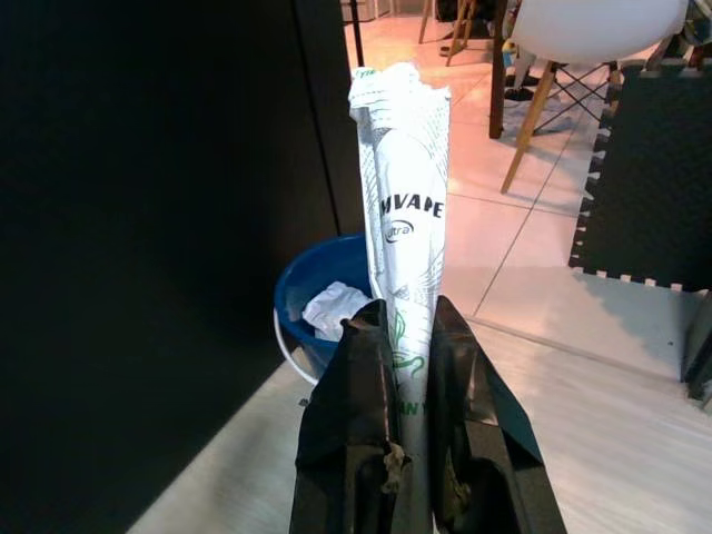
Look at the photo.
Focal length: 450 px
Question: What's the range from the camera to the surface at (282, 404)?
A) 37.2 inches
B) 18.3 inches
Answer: A

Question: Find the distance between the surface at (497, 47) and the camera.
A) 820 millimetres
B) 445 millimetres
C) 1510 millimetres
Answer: C

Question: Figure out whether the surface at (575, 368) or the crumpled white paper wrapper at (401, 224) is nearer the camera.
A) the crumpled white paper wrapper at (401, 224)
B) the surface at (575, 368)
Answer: A

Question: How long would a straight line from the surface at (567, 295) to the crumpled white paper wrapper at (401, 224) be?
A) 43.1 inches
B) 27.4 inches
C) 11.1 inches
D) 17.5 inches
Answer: A

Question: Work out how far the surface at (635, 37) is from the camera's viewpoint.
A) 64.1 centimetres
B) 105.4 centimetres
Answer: B

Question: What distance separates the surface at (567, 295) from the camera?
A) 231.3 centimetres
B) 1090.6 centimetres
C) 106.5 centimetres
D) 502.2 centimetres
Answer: C

